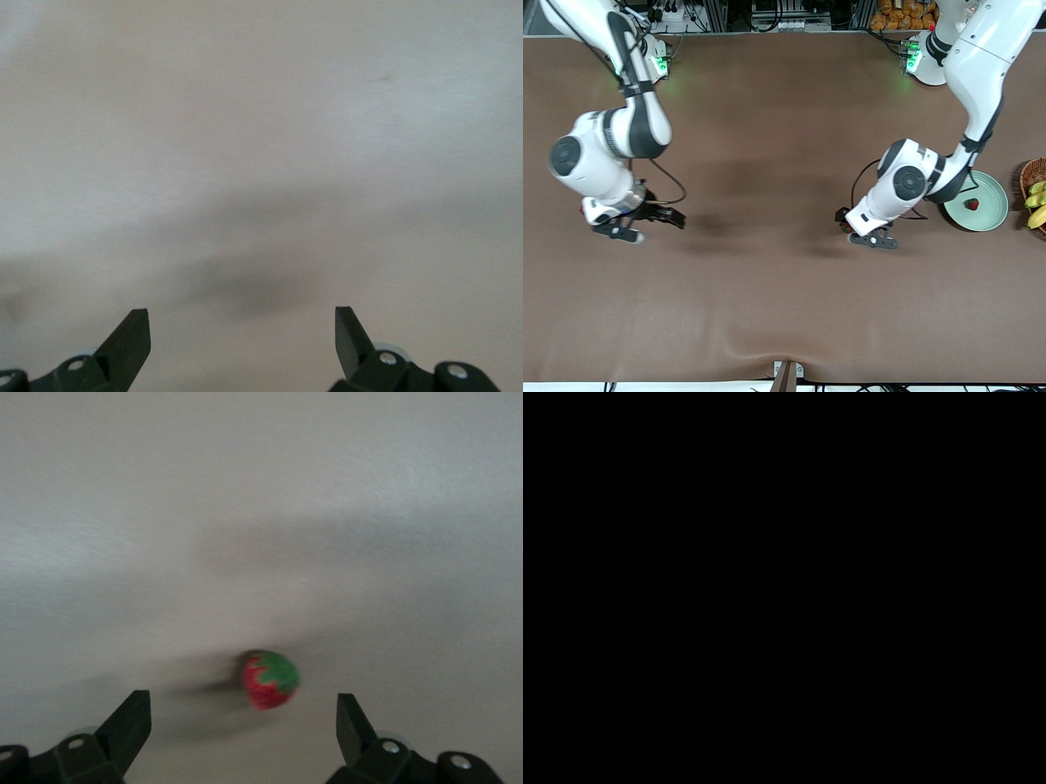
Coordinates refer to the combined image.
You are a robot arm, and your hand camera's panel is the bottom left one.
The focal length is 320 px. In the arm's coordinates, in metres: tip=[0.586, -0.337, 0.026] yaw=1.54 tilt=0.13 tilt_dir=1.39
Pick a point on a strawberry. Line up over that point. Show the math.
Strawberry: at (269, 679)
Going straight down, the gripper lands at: (241, 687)
Error right in the image ~ 0.016 m
Error up in the image ~ 0.013 m
Image right, in the arm's axes = (cos(yaw), sin(yaw)) = (cos(1.54), sin(1.54)) = (0.031, 1.000)
Image up, in the arm's axes = (-sin(yaw), cos(yaw)) = (-1.000, 0.031)
Move = error right * image right + error up * image up = 0.016 * (0.031, 1.000) + 0.013 * (-1.000, 0.031) = (-0.013, 0.016) m
Goal = tip + move = (0.586, -0.337) + (-0.013, 0.016) = (0.573, -0.321) m
Length of the move = sqrt((-0.013)**2 + 0.016**2) = 0.021 m
Lined up before the move (within 0.02 m)? 0.021 >= 0.02, so no
